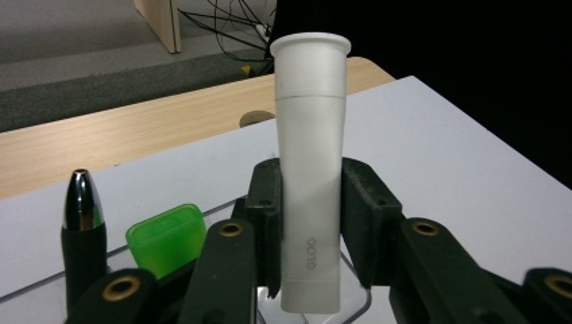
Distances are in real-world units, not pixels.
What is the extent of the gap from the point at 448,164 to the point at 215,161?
24.6 centimetres

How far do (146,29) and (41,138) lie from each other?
1.70m

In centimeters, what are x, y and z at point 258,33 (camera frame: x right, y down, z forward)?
(-17.6, -82.4, 186.3)

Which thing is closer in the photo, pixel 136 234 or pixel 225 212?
pixel 136 234

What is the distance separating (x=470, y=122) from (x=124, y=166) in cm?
39.9

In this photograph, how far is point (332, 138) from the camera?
82 mm

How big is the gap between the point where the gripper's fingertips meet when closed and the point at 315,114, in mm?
39

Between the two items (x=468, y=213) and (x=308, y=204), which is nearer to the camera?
(x=308, y=204)

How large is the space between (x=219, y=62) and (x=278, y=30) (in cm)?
47.3

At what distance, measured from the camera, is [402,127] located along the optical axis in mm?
344

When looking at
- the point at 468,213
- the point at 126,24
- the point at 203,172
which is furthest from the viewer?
the point at 126,24

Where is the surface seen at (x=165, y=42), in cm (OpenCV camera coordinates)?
(-65.1, -64.6, 157.1)

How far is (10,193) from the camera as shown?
232 mm

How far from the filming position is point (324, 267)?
0.281ft

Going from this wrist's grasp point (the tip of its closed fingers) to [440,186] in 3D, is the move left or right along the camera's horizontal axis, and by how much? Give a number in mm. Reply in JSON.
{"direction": "right", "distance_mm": 145}

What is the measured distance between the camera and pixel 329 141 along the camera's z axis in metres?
0.08

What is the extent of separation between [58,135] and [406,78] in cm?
42.8

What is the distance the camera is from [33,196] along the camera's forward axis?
21.3cm

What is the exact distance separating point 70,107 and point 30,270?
1277 mm

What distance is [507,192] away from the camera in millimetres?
304

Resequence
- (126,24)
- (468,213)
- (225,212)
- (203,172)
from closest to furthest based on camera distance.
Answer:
1. (225,212)
2. (203,172)
3. (468,213)
4. (126,24)

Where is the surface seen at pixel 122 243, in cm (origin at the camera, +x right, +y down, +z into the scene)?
(-11.3, 5.6, 20.2)

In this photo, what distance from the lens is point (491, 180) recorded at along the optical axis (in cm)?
31.1

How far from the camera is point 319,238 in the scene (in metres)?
0.09

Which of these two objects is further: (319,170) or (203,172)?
(203,172)

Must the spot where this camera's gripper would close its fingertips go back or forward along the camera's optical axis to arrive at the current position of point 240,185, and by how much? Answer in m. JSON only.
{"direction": "forward", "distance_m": 0.139}

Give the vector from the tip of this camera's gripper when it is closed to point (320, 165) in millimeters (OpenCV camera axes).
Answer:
(0, -7, -31)
